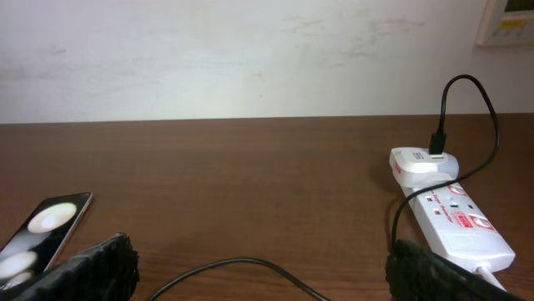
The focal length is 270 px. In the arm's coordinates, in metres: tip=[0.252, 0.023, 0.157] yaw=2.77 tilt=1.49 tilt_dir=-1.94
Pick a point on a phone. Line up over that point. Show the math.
Phone: at (30, 251)
Where the gripper would land: below the picture
Error right in the picture ~ -0.289 m
Error up in the picture ~ 0.150 m
Picture right, in the arm's axes = (cos(yaw), sin(yaw)) = (cos(2.77), sin(2.77)) = (-0.932, 0.363)
Picture up, in the arm's axes = (-sin(yaw), cos(yaw)) = (-0.363, -0.932)
Move = error right * picture right + error up * picture up = -0.289 * (-0.932, 0.363) + 0.150 * (-0.363, -0.932) = (0.215, -0.245) m
Goal = tip + move = (0.252, 0.023) + (0.215, -0.245) = (0.467, -0.222) m
Length of the move = sqrt(0.215**2 + (-0.245)**2) = 0.326 m
Lined up before the move (within 0.02 m)? 0.326 >= 0.02, so no
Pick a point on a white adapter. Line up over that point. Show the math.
White adapter: at (464, 238)
Where the gripper would land: below the picture
Error right in the picture ~ 0.188 m
Error up in the picture ~ 0.125 m
Picture right, in the arm's axes = (cos(yaw), sin(yaw)) = (cos(2.77), sin(2.77)) = (-0.932, 0.363)
Picture up, in the arm's axes = (-sin(yaw), cos(yaw)) = (-0.363, -0.932)
Move = error right * picture right + error up * picture up = 0.188 * (-0.932, 0.363) + 0.125 * (-0.363, -0.932) = (-0.221, -0.048) m
Goal = tip + move = (0.252, 0.023) + (-0.221, -0.048) = (0.031, -0.025) m
Length of the move = sqrt((-0.221)**2 + (-0.048)**2) = 0.226 m
Lined up before the move (within 0.02 m)? 0.226 >= 0.02, so no
